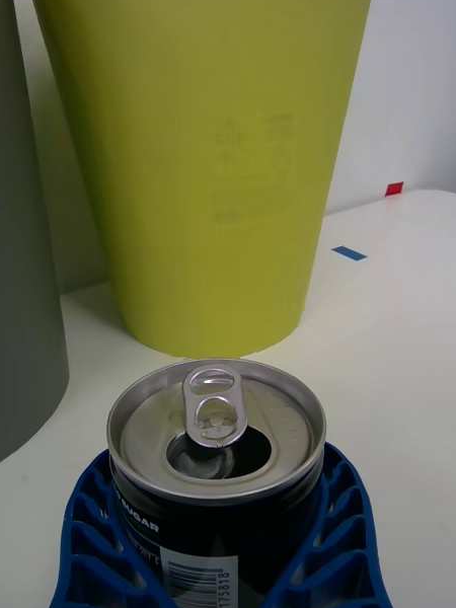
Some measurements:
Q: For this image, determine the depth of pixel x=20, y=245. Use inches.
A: 7.5 in
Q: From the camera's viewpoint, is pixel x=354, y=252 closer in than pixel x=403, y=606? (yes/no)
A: No
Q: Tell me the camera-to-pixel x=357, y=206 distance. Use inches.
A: 24.0 in
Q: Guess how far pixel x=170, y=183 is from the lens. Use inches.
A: 8.4 in
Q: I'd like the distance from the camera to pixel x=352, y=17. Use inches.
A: 7.8 in
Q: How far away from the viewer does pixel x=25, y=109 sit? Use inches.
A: 7.2 in
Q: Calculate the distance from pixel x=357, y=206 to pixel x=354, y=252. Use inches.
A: 7.4 in
